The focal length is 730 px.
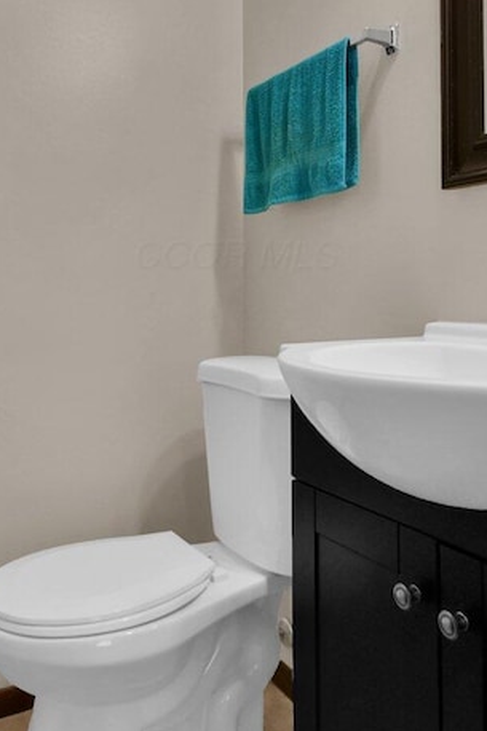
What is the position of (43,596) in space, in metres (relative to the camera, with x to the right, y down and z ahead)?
(-0.34, 0.38, 1.32)

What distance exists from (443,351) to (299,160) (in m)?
0.67

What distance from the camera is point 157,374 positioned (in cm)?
194

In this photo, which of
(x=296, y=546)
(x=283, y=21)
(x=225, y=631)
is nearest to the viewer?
(x=296, y=546)

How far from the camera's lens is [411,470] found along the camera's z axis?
0.75 meters

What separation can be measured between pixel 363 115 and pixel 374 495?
914 millimetres

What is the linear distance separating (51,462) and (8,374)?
240 millimetres

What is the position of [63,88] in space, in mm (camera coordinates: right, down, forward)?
(-448, -688, 1729)

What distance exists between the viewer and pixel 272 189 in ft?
5.69

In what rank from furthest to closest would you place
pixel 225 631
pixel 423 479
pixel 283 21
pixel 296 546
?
1. pixel 283 21
2. pixel 225 631
3. pixel 296 546
4. pixel 423 479

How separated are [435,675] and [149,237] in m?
1.29

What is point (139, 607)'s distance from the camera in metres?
1.29

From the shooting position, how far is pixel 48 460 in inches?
71.7

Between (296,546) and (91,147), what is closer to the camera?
(296,546)

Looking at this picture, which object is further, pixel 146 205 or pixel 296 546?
pixel 146 205

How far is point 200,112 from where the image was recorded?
6.31ft

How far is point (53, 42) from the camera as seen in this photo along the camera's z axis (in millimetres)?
1704

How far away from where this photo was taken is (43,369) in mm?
1793

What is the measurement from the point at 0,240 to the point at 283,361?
1053 millimetres

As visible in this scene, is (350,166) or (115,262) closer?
(350,166)

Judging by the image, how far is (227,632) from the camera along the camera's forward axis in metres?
1.50

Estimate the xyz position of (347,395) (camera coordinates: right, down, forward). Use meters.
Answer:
(0.11, 0.03, 0.78)

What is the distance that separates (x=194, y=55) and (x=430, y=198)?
89cm
